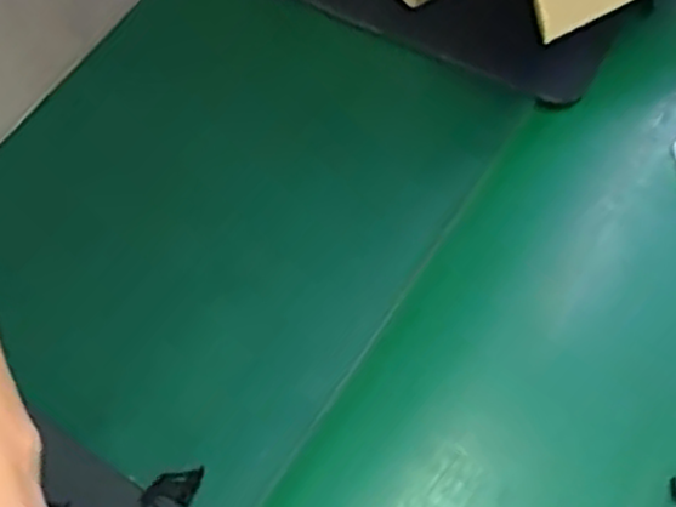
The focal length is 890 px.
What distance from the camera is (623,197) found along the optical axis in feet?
2.094

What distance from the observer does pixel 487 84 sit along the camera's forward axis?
2.235ft

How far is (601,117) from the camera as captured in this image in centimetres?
68.6

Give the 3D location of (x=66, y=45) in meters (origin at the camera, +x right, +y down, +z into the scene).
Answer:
(-0.510, -0.382, 1.709)

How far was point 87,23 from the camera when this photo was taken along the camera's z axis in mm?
1726

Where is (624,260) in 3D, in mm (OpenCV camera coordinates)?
(190, 7, 614)

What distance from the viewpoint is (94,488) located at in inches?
19.34

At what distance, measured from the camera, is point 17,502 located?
1.138 feet

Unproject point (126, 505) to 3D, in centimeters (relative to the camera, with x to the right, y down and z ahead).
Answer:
(-12.1, 14.4, 48.9)

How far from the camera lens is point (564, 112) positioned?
2.238 feet

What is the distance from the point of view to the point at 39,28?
172.0 cm

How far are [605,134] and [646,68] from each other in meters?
0.073

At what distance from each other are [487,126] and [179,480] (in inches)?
13.27

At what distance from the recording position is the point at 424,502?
51.7 cm

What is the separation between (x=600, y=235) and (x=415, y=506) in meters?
0.229
